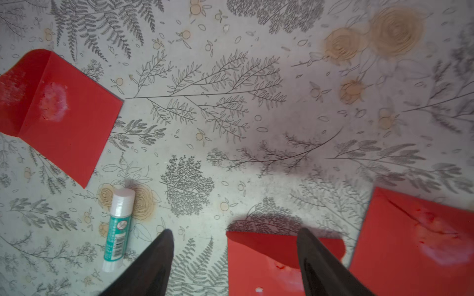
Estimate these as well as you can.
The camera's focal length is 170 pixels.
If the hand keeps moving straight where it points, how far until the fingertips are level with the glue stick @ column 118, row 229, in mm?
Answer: Approx. 57 mm.
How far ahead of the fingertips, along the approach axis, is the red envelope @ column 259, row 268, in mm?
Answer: Approx. 27 mm.
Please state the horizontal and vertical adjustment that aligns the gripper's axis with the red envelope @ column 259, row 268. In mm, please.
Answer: Right by 23 mm; down by 76 mm.
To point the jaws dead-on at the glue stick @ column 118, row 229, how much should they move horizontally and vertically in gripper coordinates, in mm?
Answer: Left by 125 mm; down by 66 mm.
